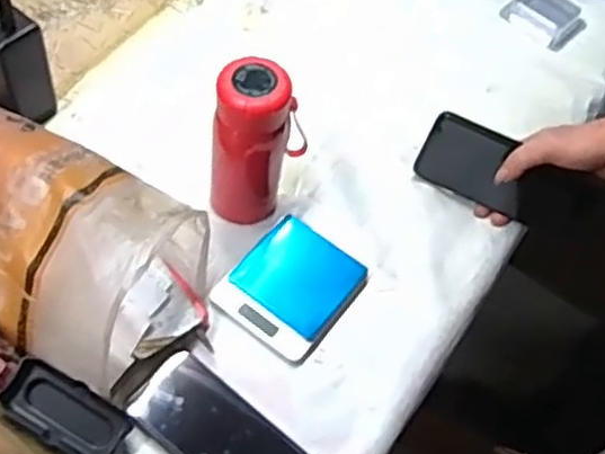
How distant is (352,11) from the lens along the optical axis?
98.5 centimetres

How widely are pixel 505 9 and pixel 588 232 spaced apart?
20.12 inches

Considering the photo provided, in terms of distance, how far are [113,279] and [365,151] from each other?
361 millimetres

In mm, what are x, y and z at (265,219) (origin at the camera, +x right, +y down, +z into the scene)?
(-39, -8, 785)

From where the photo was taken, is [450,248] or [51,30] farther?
[51,30]

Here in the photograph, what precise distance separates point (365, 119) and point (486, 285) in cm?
23.2

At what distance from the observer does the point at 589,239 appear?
136.5 centimetres

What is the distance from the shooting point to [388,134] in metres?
0.864

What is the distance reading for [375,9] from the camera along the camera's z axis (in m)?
0.995

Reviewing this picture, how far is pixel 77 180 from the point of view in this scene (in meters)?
0.633

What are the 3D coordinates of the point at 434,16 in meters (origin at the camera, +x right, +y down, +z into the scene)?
(0.169, -0.271, 1.000)

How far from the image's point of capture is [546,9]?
1006mm

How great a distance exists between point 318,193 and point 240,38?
0.242 m

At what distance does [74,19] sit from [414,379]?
577 millimetres

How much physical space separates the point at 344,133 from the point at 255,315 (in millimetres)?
251

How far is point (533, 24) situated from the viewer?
3.276 feet

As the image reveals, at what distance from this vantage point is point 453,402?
132.3 centimetres

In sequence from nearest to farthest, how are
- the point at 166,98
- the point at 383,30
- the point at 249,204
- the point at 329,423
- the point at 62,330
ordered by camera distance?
the point at 62,330
the point at 329,423
the point at 249,204
the point at 166,98
the point at 383,30

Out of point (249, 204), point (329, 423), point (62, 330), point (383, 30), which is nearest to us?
point (62, 330)

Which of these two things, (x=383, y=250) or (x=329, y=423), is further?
(x=383, y=250)

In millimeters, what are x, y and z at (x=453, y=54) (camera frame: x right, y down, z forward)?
(186, -214, 966)

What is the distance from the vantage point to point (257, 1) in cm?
96.2

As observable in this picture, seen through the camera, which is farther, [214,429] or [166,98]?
[166,98]
